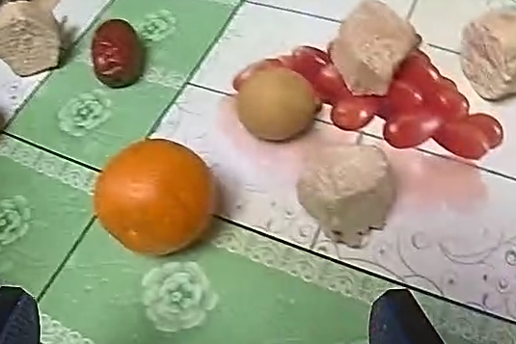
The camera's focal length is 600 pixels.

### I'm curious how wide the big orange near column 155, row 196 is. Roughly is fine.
34 mm

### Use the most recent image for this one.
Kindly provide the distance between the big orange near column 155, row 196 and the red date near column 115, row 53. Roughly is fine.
80 mm

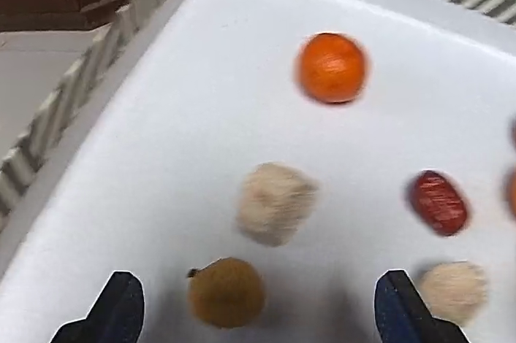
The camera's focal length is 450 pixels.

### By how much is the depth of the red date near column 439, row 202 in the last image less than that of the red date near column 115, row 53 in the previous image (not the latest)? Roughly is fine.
53 mm

